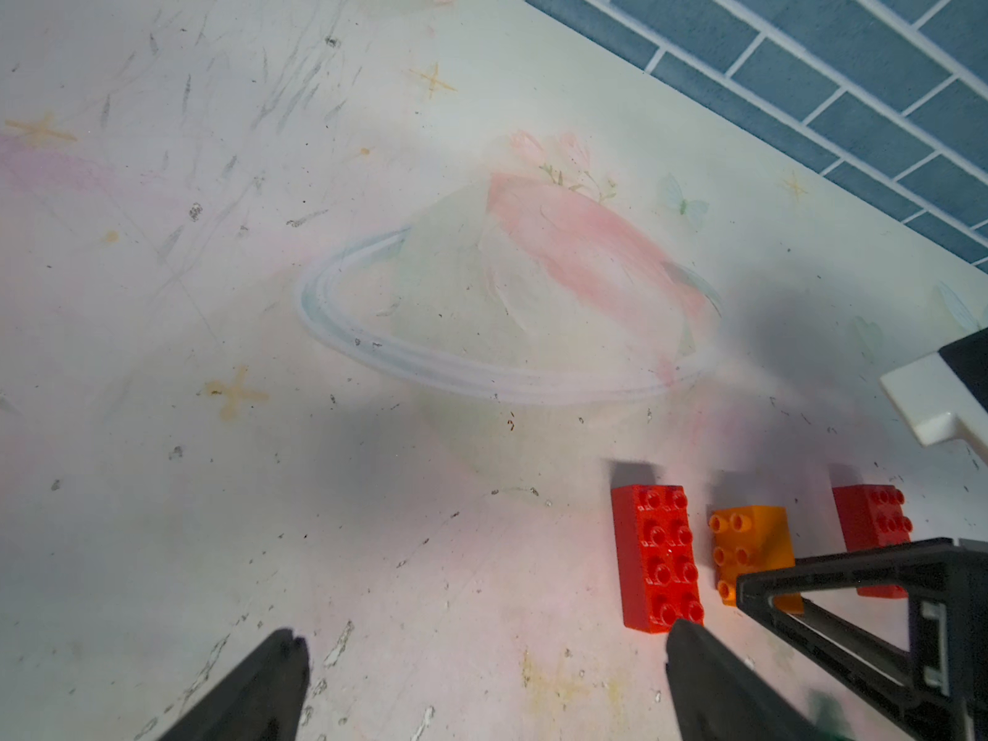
Operator: Range to the red lego brick near (x=653, y=536)? A rough figure will do. Tell me briefly.
Robot: About 202 mm from the camera.
Operator: Check the distance from my fingertips to the orange lego near (x=752, y=538). A rough figure will do. Tell me briefly.
Robot: Approximately 176 mm.
Operator: side-to-side offset of the red lego brick near (x=653, y=536) from fingertips
A rough figure will do. Tell me briefly.
Robot: Best guess: 81 mm right.
